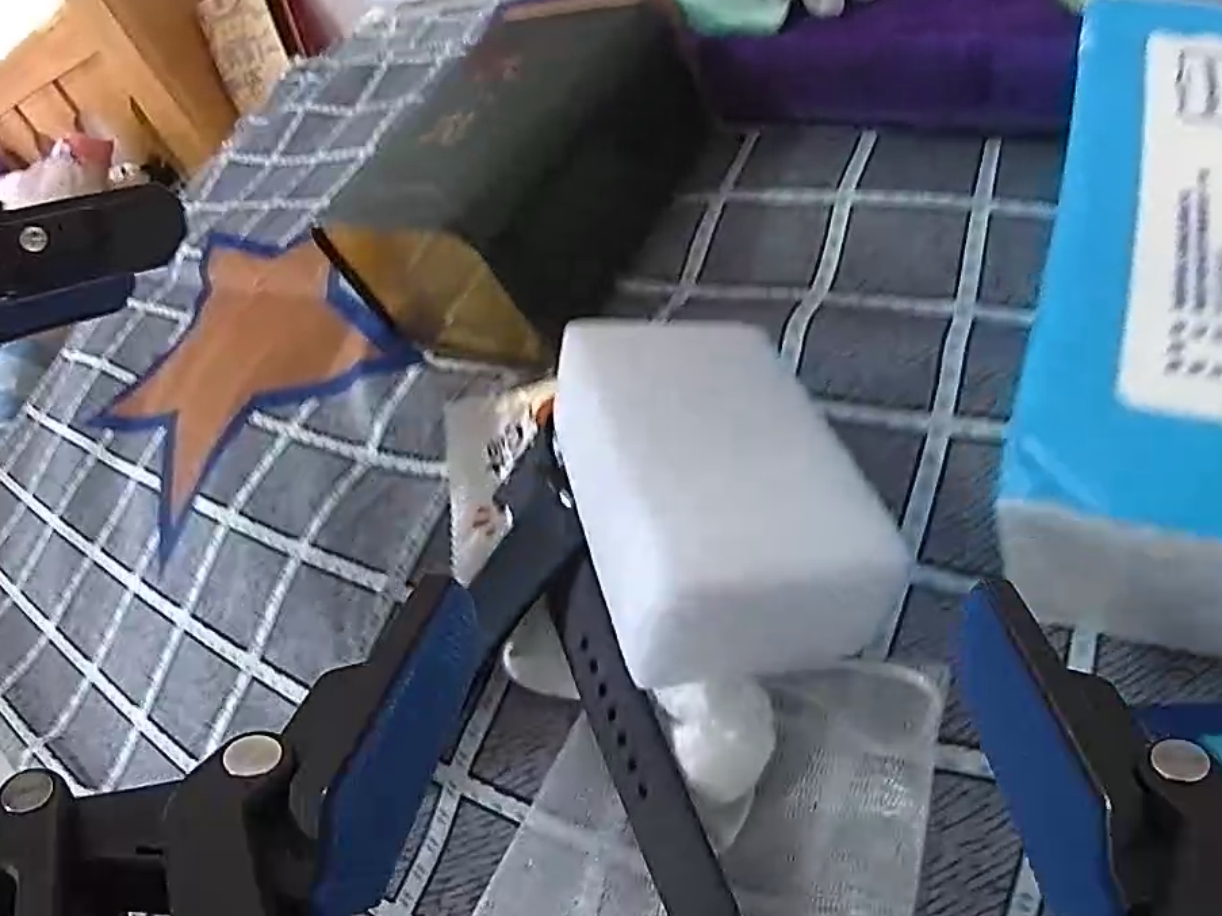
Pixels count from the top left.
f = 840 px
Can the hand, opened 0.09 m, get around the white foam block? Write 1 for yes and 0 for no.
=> 1
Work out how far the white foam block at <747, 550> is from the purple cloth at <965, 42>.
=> about 0.175 m
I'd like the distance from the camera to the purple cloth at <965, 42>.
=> about 0.231 m
